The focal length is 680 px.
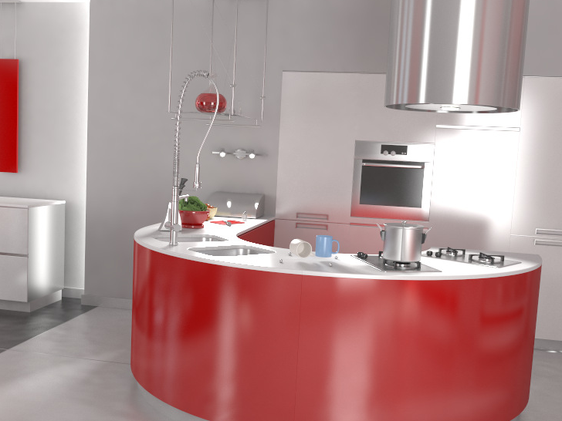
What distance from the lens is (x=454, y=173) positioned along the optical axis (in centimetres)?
523

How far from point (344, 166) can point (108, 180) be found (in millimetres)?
1990

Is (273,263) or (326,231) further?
(326,231)

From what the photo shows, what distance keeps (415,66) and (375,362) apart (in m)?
1.36

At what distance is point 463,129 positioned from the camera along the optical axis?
520 cm

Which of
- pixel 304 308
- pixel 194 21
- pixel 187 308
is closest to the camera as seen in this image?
pixel 304 308

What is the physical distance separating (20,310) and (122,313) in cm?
82

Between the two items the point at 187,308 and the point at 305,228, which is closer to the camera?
the point at 187,308

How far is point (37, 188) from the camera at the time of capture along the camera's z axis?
6.10m

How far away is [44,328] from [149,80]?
7.05ft

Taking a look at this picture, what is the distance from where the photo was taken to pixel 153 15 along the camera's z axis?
5567 millimetres

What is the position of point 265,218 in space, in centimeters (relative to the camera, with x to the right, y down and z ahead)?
(-12, 6, 531)

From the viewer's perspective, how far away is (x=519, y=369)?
11.5ft

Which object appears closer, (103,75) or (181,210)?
(181,210)

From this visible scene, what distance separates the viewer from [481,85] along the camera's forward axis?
122 inches

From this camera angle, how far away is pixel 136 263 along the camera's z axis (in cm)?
380

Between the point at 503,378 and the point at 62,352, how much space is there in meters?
2.78

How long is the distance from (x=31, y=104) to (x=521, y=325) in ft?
14.9

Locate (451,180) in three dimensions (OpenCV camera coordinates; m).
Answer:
(1.29, -0.22, 5.24)

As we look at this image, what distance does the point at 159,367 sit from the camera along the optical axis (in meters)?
3.50

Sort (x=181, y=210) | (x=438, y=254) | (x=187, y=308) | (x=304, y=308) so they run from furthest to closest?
1. (x=181, y=210)
2. (x=438, y=254)
3. (x=187, y=308)
4. (x=304, y=308)

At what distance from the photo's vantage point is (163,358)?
3.47 m

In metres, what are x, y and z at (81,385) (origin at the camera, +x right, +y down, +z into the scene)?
(-1.16, 1.01, 3.91)
